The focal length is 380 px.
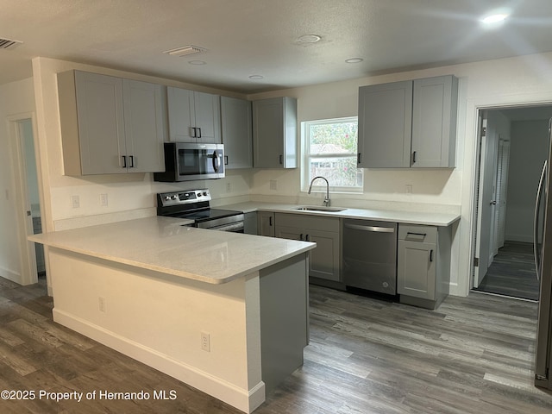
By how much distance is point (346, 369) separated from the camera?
8.53ft

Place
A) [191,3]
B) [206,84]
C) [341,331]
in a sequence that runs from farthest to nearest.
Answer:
[206,84] → [341,331] → [191,3]

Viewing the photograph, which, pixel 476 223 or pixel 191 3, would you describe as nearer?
pixel 191 3

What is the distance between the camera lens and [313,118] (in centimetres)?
478

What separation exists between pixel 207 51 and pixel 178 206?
1.83 metres

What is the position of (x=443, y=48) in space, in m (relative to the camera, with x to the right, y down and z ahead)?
(1.40, -1.32, 3.19)

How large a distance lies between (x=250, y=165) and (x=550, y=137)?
11.0ft

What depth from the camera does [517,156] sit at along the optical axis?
20.9 feet

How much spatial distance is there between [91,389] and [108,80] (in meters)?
2.49

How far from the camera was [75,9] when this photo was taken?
2227 mm

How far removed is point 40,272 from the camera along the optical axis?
4742mm

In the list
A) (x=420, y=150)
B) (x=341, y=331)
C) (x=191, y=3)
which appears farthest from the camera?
(x=420, y=150)

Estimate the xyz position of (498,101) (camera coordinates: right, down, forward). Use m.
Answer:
(2.11, -1.00, 3.60)

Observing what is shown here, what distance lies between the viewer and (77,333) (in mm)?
3170

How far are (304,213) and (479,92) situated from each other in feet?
6.87

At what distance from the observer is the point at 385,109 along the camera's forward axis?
12.8 ft

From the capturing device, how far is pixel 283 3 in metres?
2.20

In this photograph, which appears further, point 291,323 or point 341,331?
point 341,331

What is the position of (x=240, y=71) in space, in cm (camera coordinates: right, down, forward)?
(-36, -138, 388)

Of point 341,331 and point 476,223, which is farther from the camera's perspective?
point 476,223

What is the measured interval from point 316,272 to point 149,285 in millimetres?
2127

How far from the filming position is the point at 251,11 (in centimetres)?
232

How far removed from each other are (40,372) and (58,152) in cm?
185
